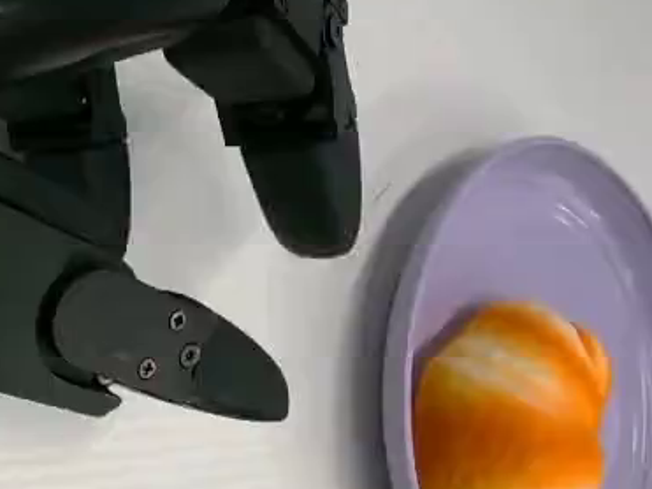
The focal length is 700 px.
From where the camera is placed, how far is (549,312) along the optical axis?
25.7 cm

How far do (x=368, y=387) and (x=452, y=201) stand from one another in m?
0.070

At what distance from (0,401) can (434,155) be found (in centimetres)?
18.3

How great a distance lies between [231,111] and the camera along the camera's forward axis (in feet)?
0.496

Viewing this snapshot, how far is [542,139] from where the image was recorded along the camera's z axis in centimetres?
28.2

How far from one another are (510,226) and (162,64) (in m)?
0.163

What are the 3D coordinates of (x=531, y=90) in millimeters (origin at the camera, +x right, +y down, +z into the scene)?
(94, -72, 329)

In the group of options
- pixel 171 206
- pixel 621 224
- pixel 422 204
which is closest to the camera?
pixel 171 206

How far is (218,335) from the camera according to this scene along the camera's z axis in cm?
12.6

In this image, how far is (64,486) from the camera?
17.2 centimetres

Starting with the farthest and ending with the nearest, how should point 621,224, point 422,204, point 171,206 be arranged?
1. point 621,224
2. point 422,204
3. point 171,206

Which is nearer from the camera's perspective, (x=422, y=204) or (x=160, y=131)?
(x=160, y=131)

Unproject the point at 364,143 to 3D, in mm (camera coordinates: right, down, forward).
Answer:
(14, -37, 254)

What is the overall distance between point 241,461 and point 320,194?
0.315 feet

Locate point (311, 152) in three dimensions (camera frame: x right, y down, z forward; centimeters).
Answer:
(-0.3, -2.0, 14.7)

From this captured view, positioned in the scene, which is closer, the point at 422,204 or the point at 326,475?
the point at 326,475

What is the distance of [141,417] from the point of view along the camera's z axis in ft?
0.614

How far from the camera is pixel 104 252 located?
0.106m

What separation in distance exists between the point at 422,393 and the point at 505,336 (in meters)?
0.033

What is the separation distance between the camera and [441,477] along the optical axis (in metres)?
0.226

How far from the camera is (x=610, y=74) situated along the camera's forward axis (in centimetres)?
38.0

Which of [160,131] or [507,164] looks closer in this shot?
[160,131]

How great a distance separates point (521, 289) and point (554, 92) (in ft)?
0.349
